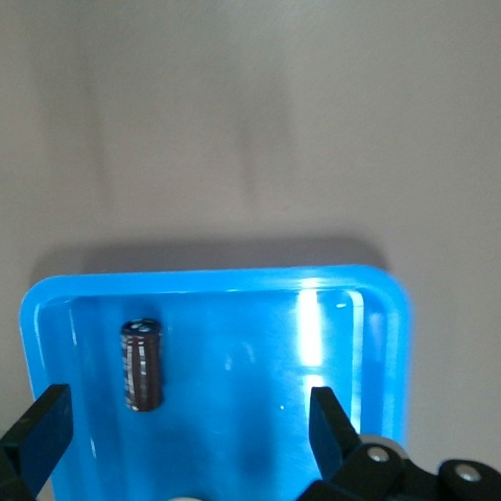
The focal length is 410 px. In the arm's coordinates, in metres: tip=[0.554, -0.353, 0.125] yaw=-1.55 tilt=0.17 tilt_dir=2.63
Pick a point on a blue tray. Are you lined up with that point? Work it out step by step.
Blue tray: pixel (253, 338)
Going straight down, the gripper lands at: (217, 297)
Gap right in the image ≈ 0.026 m
Gap up in the image ≈ -0.033 m
Image right, in the arm's axes = (cos(yaw), sin(yaw)) = (cos(-1.55), sin(-1.55)) = (0.021, -1.000)
Image up, in the arm's axes = (-sin(yaw), cos(yaw)) = (1.000, 0.021)
Move = gap right × image right + gap up × image up = 0.026 × (0.021, -1.000) + (-0.033) × (1.000, 0.021) = (-0.032, -0.027) m
Goal = tip + move = (0.554, -0.353) + (-0.032, -0.027) = (0.522, -0.380) m
Length of the move = √((-0.032)² + (-0.027)²) = 0.042 m
Lined up (within 0.02 m)? 0.042 ≥ 0.02, so no
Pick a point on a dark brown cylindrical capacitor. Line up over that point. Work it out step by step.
Dark brown cylindrical capacitor: pixel (140, 334)
Going straight down, the gripper lands at: (217, 297)
Gap right in the image ≈ -0.051 m
Gap up in the image ≈ -0.019 m
Image right, in the arm's axes = (cos(yaw), sin(yaw)) = (cos(-1.55), sin(-1.55)) = (0.021, -1.000)
Image up, in the arm's axes = (-sin(yaw), cos(yaw)) = (1.000, 0.021)
Move = gap right × image right + gap up × image up = -0.051 × (0.021, -1.000) + (-0.019) × (1.000, 0.021) = (-0.020, 0.051) m
Goal = tip + move = (0.554, -0.353) + (-0.020, 0.051) = (0.534, -0.302) m
Length of the move = √((-0.020)² + 0.051²) = 0.055 m
Already lined up (within 0.02 m)? 0.055 ≥ 0.02, so no
